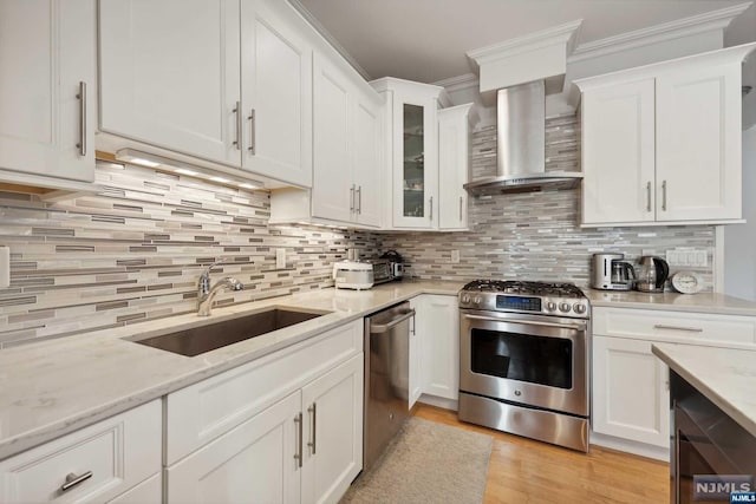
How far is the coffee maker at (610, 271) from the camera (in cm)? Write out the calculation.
Edges: (590, 272), (635, 272)
Actual span ~ 31.2 cm
Span in the image = 635 - 590 = 45 px
Focal length ~ 310 px
Distance = focal length * actual span / span in the image = 310 * 31.2 / 45 = 214.9 cm
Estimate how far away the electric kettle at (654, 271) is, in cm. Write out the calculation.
Edges: (652, 255), (652, 292)
Actual span ~ 24.7 cm
Span in the image = 292 - 255 = 37 px
Distance = focal length * actual span / span in the image = 310 * 24.7 / 37 = 206.9 cm
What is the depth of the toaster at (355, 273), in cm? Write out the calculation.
Edges: (332, 275), (374, 275)
Actual span ~ 29.6 cm
Span in the image = 374 - 332 = 42 px
Distance = focal length * actual span / span in the image = 310 * 29.6 / 42 = 218.5 cm
